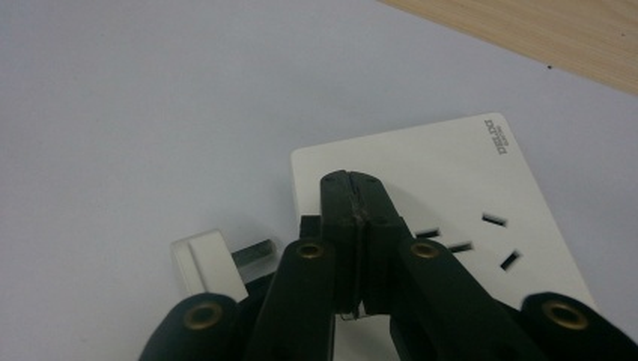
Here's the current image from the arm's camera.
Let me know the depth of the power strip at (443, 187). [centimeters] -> roughly 11.6 centimetres
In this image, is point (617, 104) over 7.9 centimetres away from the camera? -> yes
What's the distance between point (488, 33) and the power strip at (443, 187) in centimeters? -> roughly 13.8 centimetres
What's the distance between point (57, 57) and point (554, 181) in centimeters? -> roughly 27.1 centimetres
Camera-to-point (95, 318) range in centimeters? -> roughly 13.2 centimetres
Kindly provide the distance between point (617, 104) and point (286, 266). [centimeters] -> roughly 17.5 centimetres
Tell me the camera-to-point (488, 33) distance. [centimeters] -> roughly 19.9 centimetres
